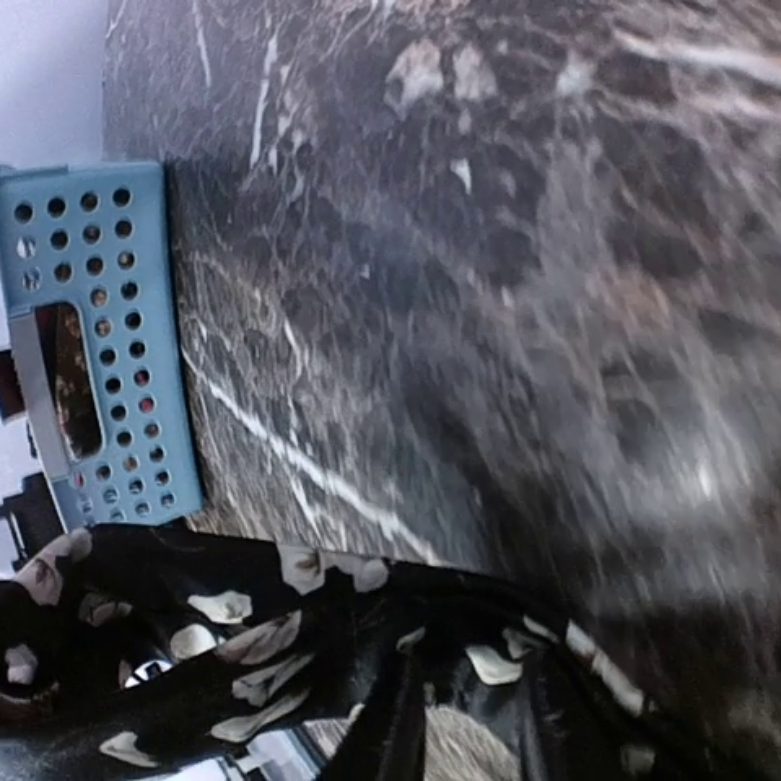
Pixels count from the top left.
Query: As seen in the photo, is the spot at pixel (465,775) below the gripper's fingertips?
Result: Yes.
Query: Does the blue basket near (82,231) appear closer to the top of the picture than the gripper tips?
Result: Yes.
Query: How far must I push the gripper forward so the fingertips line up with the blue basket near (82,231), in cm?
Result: Approximately 14.8 cm.
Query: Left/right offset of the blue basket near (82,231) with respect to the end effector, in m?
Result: Should be 0.173 m left.
